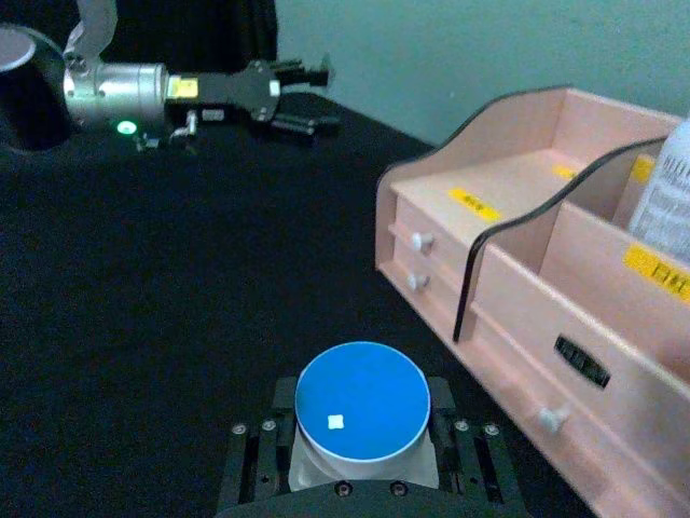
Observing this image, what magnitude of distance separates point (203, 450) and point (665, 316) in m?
0.26

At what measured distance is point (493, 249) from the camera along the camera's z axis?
9.74 inches

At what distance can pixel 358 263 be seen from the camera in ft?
1.28

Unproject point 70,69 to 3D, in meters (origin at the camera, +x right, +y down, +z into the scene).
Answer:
(-0.216, -0.151, 0.335)

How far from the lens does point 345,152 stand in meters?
0.61

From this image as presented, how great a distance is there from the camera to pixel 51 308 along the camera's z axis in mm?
342

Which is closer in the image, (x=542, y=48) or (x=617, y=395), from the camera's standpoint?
(x=617, y=395)

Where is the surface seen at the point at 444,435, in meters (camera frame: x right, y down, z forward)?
(0.033, 0.057, 0.137)

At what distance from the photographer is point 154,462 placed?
0.785 feet

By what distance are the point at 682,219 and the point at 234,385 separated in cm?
27.3

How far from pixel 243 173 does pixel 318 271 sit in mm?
232

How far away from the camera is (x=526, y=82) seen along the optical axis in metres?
0.47

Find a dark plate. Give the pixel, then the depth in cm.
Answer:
(581,359), 20.6 cm

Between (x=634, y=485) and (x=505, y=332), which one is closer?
(x=634, y=485)

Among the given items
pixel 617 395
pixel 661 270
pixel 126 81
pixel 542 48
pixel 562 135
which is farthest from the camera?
pixel 542 48

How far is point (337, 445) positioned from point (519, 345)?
15.1 centimetres

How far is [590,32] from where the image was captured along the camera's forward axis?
1.309 feet

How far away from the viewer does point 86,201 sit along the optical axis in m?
0.49
